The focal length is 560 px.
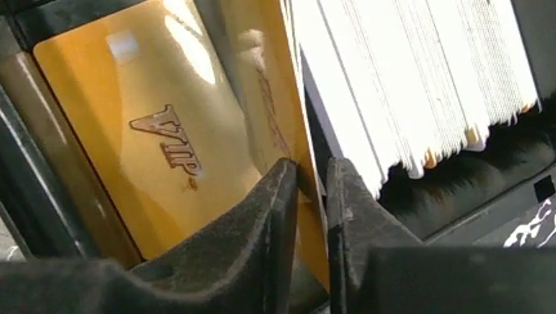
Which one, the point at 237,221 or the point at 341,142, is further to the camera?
the point at 341,142

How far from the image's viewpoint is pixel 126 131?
0.548 feet

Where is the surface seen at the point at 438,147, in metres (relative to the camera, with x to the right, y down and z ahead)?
(0.053, -0.003, 0.179)

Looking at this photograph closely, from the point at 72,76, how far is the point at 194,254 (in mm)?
96

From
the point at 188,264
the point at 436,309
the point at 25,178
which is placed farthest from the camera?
the point at 25,178

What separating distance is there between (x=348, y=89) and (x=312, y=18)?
0.94 inches

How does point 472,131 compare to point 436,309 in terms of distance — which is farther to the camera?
point 472,131

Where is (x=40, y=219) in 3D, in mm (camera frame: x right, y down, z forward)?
(-61, 16, 155)

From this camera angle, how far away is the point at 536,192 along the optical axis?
0.176 meters

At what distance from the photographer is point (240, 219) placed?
10.1cm

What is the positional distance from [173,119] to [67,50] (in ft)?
0.112

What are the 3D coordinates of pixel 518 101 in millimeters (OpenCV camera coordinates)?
(83, -19, 183)

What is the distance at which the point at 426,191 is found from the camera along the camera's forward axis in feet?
0.581

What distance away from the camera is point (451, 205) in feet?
0.568

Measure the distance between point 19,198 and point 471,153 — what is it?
0.446ft

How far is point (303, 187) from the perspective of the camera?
5.62 inches

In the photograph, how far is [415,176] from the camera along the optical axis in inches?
7.04

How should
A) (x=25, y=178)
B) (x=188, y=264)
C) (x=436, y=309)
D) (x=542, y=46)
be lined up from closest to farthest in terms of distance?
(x=436, y=309) → (x=188, y=264) → (x=25, y=178) → (x=542, y=46)

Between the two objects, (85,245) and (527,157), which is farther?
(527,157)

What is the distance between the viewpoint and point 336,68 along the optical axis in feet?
0.532

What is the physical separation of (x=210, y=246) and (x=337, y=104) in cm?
8.6

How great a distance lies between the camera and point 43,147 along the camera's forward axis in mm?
154

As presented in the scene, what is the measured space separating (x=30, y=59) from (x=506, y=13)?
0.144 m
